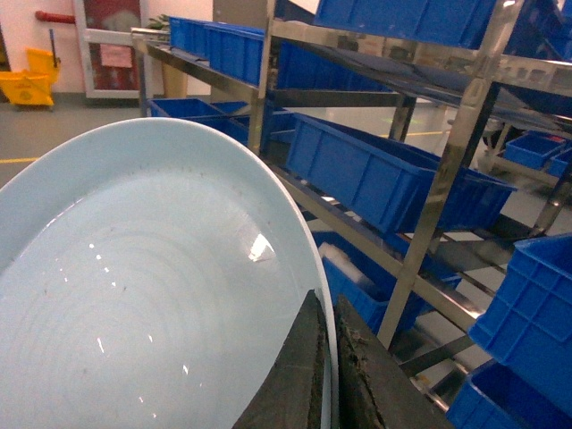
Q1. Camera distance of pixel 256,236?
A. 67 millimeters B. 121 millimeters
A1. B.

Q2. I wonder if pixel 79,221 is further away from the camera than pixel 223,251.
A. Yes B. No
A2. A.

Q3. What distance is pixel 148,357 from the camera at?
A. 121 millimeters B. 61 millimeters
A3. A.

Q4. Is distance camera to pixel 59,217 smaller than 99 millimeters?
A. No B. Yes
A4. A.

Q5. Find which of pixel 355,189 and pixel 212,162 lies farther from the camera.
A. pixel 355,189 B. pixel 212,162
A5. A.

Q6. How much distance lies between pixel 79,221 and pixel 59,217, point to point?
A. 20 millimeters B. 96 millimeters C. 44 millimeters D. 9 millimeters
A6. D.

